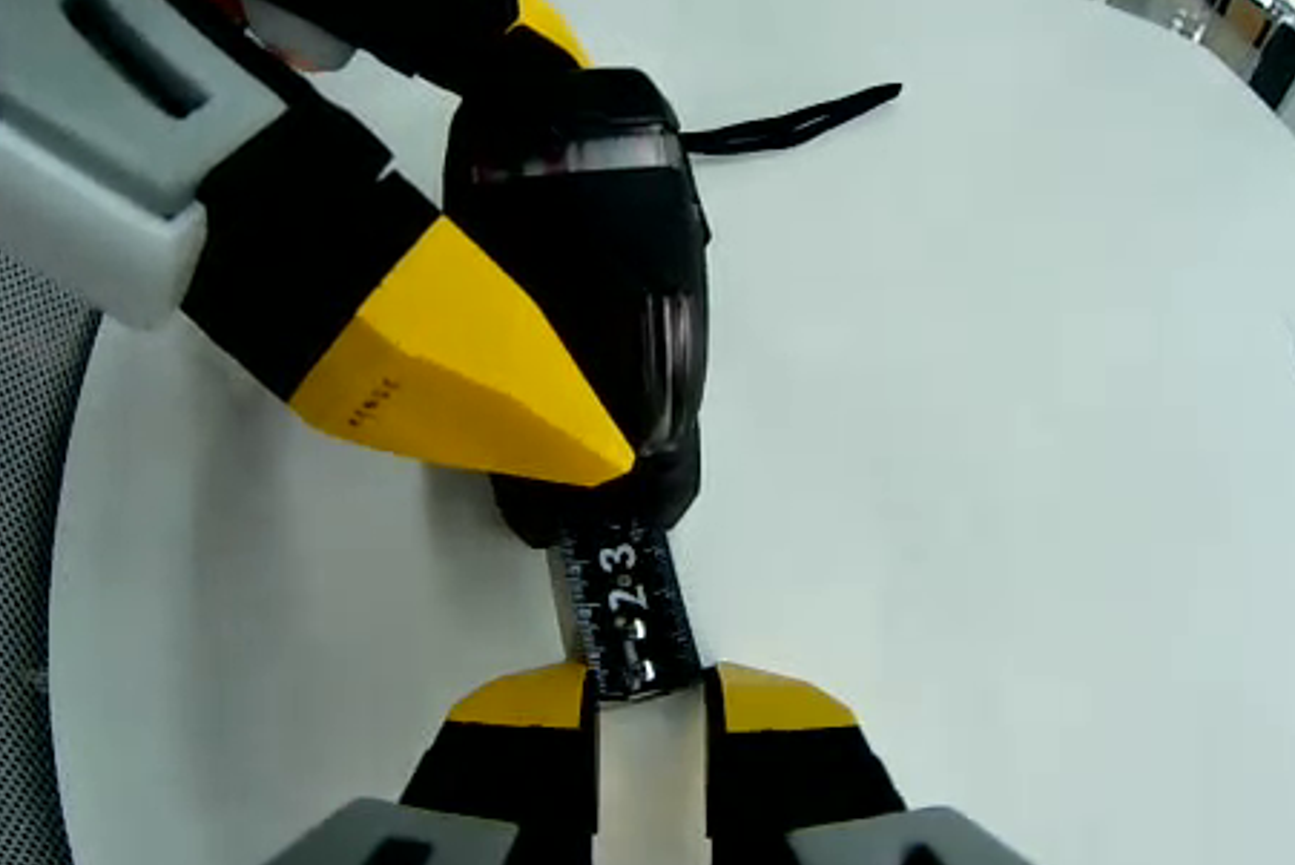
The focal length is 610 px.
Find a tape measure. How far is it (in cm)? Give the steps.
Location: (618, 567)
Edge pixels: (575, 623), (681, 594)
Apparent span = √((681 - 575)² + (623 - 594)²) = 110 px
Real span ≈ 2.3 cm
Depth = focal length · real span / apparent span = 610 · 2.3 / 110 = 12.8 cm
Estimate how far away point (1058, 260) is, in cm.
20.3
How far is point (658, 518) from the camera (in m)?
0.128
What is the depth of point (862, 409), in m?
0.163
